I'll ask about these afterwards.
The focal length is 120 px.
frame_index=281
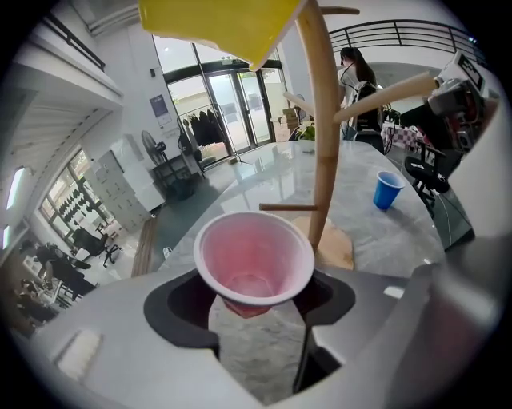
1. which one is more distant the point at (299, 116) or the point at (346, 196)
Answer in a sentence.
The point at (299, 116) is farther.
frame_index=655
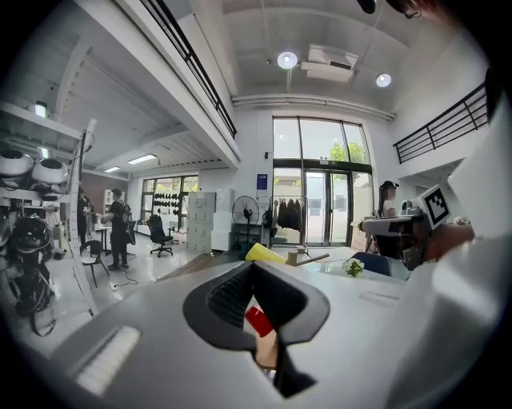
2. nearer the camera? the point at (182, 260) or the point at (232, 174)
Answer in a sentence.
The point at (182, 260) is nearer the lens.
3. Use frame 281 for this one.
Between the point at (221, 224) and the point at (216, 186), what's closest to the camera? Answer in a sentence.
That's the point at (221, 224).
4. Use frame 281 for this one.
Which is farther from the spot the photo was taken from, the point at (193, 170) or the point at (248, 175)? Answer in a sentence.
The point at (193, 170) is further.
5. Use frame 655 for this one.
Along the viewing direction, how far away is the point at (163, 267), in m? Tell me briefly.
About 2.07m from the camera.
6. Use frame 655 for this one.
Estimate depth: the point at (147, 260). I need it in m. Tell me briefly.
Estimated at 2.24m.
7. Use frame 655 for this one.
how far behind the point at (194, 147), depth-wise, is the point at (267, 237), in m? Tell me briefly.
Something like 0.60m.
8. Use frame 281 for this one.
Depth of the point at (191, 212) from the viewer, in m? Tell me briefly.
1.85m or so.
